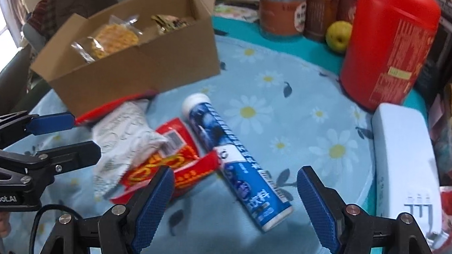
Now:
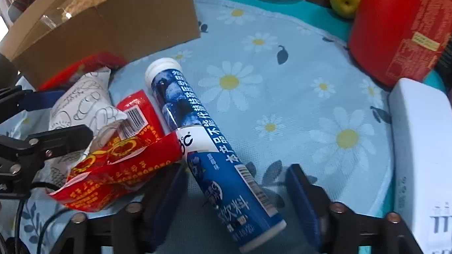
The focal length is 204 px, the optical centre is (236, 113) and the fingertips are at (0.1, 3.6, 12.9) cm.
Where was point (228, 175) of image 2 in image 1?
[254, 176]
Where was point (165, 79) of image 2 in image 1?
[200, 110]
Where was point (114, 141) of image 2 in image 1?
[155, 157]
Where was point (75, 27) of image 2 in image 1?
[116, 62]
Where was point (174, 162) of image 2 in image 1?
[214, 170]
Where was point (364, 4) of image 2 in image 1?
[352, 46]
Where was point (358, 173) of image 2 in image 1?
[345, 175]
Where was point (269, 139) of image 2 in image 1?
[280, 154]
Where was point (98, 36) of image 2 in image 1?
[136, 70]
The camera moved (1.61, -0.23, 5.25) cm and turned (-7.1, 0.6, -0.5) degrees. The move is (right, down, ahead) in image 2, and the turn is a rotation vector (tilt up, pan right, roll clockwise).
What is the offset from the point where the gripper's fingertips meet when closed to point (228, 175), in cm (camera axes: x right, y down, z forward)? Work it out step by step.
Match in image 1: (254, 176)
Lens distortion: small
With the camera's turn undone = (254, 176) rotated by (7.1, -0.6, 0.5) degrees = (251, 149)
Disparity in y = 149 − 175 = -26 px
Pixels from centre = 149 − 113 = 36 px
Depth = (focal length × move down − pixels from centre × move ahead) / disparity = (204 × (-0.23) − 36 × 5.25) / (-26) = (-46.92 − 189) / (-26) = -235.92 / (-26) = 9.1 cm
Right of the camera = (x − centre x) × depth / focal length = (228 − 236) × 9.1 / 204 = -0.4 cm
Down from the camera = (y − centre y) × depth / focal length = (175 − 113) × 9.1 / 204 = 2.8 cm
Offset = (right, down, depth) − fingertips = (-0.4, 2.8, 9.1) − (0.1, 3.6, 12.9) = (-0.5, -0.8, -3.8) cm
Between the fingers? maybe
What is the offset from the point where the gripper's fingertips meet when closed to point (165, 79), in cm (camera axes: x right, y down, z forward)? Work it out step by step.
Match in image 1: (200, 110)
Lens distortion: too large to triangulate
Depth by eye ≈ 13.9 cm
Right of the camera ≈ -5.2 cm
Down from the camera ≈ -2.4 cm
Offset = (right, down, depth) − fingertips = (-5.2, -2.4, 13.9) − (0.1, 3.6, 12.9) = (-5.3, -6.0, 1.0) cm
Between the fingers? no
